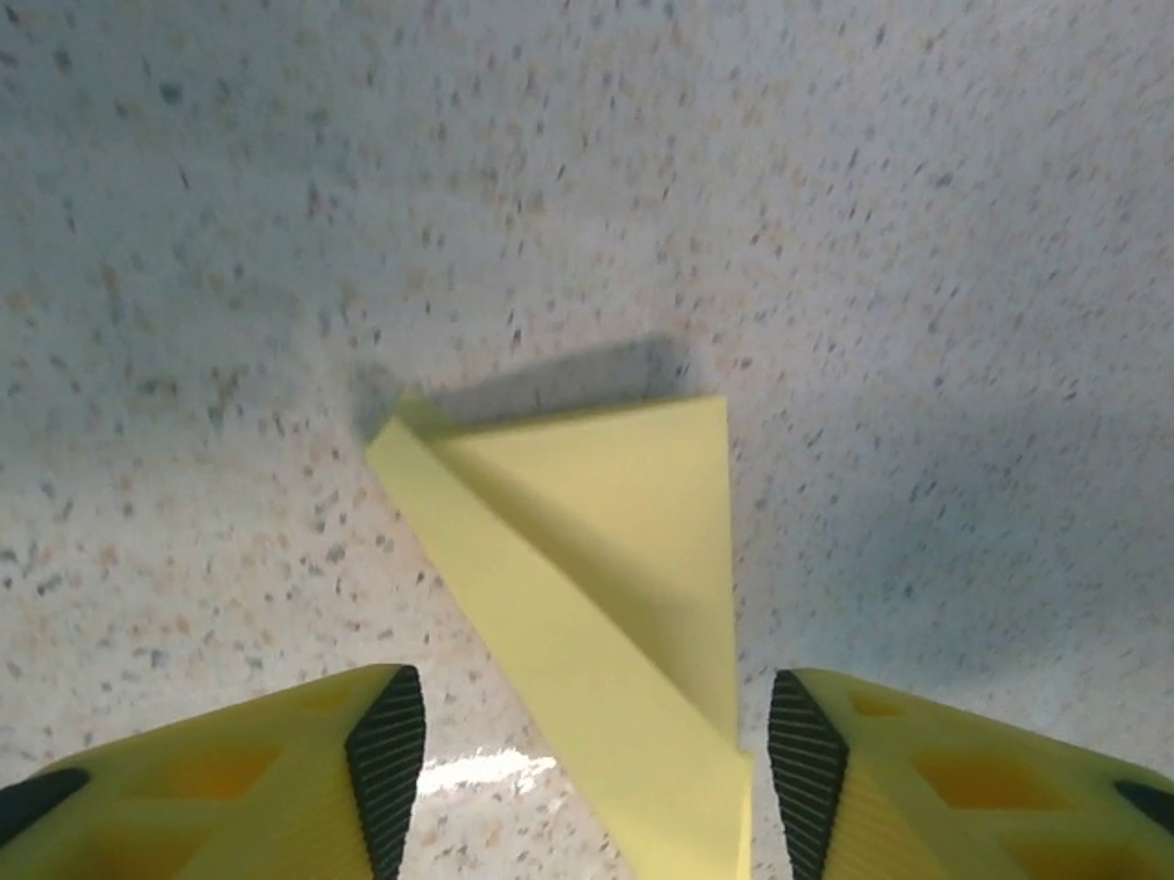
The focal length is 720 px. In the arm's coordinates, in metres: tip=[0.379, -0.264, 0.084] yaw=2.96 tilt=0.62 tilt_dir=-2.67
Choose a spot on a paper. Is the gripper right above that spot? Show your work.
Paper: at (573, 532)
Spot straight below the gripper: (439, 567)
Error right in the picture ~ 0.029 m
Error up in the picture ~ 0.006 m
Picture right, in the arm's axes = (cos(yaw), sin(yaw)) = (cos(2.96), sin(2.96)) = (-0.984, 0.181)
Picture up, in the arm's axes = (-sin(yaw), cos(yaw)) = (-0.181, -0.984)
Move = error right * picture right + error up * picture up = 0.029 * (-0.984, 0.181) + 0.006 * (-0.181, -0.984) = (-0.030, -0.001) m
Goal = tip + move = (0.379, -0.264) + (-0.030, -0.001) = (0.349, -0.265) m
Distance to move = sqrt((-0.030)**2 + (-0.001)**2) = 0.030 m
Lined up (within 0.02 m)? 0.030 >= 0.02, so no
